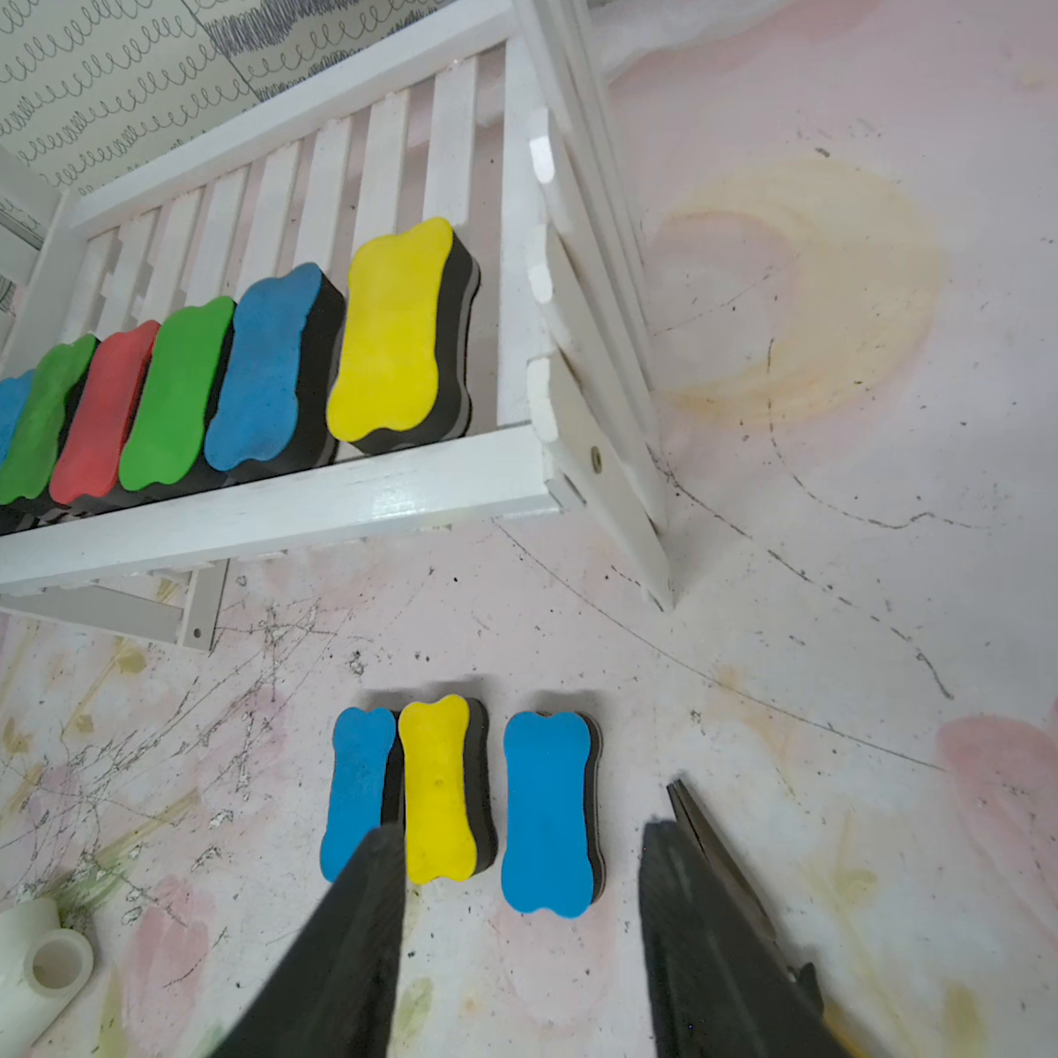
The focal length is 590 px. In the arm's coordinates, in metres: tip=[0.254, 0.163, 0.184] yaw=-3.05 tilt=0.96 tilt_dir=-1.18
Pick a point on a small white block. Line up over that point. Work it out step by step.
Small white block: pixel (29, 971)
Going straight down, the gripper lands at: (683, 832)
Gap right in the picture: about -0.326 m
Gap up in the picture: about -0.065 m
Picture right, in the arm's axes = (cos(yaw), sin(yaw)) = (cos(-3.05), sin(-3.05)) = (-0.996, -0.091)
Picture up, in the arm's axes = (-sin(yaw), cos(yaw)) = (0.091, -0.996)
Move = gap right * picture right + gap up * picture up = -0.326 * (-0.996, -0.091) + (-0.065) * (0.091, -0.996) = (0.319, 0.094) m
Goal = tip + move = (0.254, 0.163) + (0.319, 0.094) = (0.573, 0.257) m
Length of the move = sqrt(0.319^2 + 0.094^2) = 0.333 m
Already lined up (within 0.02 m)? 0.333 >= 0.02, so no
